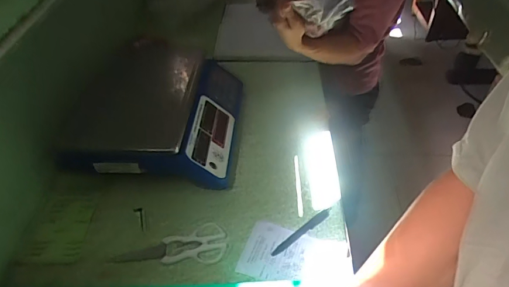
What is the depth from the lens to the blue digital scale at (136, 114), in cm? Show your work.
Opposite edges: (58, 135), (236, 160)
Physical span parallel to the image plane: about 38.9 cm
Span in pixels = sqrt((236 - 58)^2 + (160 - 135)^2) = 180 px
Focal length: about 370 px
Distance = focal length * physical span / span in pixels = 370 * 38.9 / 180 = 80.0 cm
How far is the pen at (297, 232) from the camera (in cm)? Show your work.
Opposite edges: (271, 255), (330, 209)
Physical span parallel to the image plane: about 13.2 cm
Span in pixels = sqrt((330 - 271)^2 + (255 - 209)^2) = 75 px
Distance = focal length * physical span / span in pixels = 370 * 13.2 / 75 = 65.1 cm
